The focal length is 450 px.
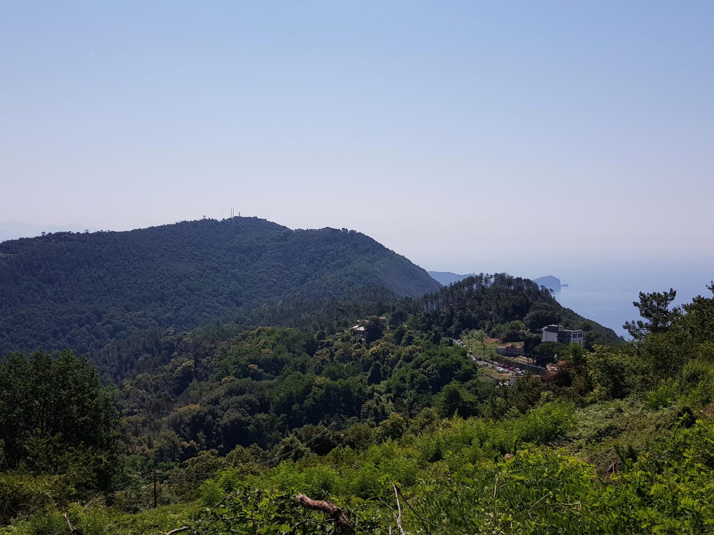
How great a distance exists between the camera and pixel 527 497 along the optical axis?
3817 mm

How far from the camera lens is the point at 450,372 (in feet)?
158

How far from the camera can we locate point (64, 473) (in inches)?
560

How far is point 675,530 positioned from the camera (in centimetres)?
286

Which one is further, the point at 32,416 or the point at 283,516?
the point at 32,416

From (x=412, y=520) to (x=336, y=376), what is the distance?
5845cm

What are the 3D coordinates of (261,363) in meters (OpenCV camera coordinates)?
(-14.21, 14.38, 67.15)

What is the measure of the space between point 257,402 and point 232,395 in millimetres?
4177

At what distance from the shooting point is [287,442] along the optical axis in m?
33.7

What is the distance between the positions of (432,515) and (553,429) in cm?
709

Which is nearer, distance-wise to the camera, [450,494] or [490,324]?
[450,494]

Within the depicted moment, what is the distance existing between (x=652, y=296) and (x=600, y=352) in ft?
49.2

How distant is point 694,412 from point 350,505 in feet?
19.4

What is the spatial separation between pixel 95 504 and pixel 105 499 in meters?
2.67

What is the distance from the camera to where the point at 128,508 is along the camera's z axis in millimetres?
15454

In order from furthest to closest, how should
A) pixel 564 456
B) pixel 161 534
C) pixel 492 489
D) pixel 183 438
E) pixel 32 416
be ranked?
pixel 183 438 > pixel 32 416 > pixel 564 456 > pixel 492 489 > pixel 161 534

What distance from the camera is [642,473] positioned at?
419 cm

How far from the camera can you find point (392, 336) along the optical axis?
229 feet

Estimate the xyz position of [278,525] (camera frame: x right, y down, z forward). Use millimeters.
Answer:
(-563, 1856, 3258)

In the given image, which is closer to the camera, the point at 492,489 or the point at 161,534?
the point at 161,534

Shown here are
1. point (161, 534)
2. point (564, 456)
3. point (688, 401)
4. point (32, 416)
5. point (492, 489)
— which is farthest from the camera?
point (32, 416)

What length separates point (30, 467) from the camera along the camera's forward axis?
50.1 ft

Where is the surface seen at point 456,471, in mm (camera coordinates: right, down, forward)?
(1570, 3243, 7207)
